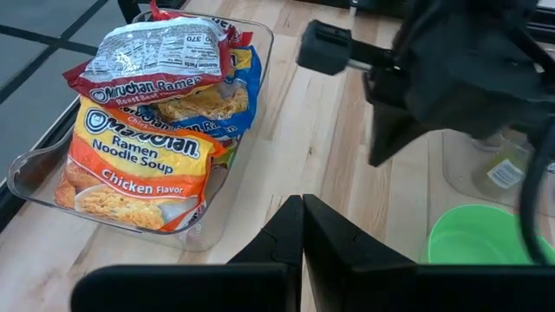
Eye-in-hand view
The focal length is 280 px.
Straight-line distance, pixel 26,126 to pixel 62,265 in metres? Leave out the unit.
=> 1.576
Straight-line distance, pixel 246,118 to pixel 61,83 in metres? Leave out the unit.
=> 1.817
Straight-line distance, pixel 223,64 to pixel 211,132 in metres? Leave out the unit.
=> 0.061
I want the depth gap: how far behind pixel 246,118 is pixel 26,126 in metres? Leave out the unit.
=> 1.157
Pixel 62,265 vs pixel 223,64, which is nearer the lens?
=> pixel 223,64
